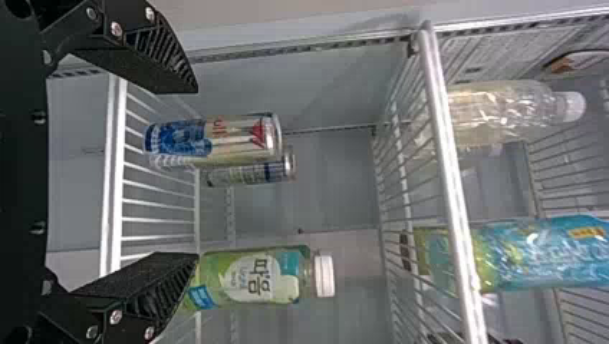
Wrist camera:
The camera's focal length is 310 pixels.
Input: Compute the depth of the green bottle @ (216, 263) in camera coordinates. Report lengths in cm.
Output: 30.9 cm.
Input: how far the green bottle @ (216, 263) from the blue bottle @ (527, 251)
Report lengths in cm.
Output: 29.0 cm.
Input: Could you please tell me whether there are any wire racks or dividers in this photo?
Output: Yes, there are.
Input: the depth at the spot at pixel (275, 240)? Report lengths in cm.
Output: 57.9 cm.
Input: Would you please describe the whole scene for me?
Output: The photo shows several drinks lying on their sides as seen by the camera, including cans and plastic bottles, in what looks like a white refrigerated display. White wire racks run through the scene beside the drinks. Black gripper jaws reach in from the left edge.
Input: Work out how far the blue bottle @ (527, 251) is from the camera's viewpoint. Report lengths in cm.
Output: 27.6 cm.
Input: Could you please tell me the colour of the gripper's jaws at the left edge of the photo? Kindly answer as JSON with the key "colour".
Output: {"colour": "black"}
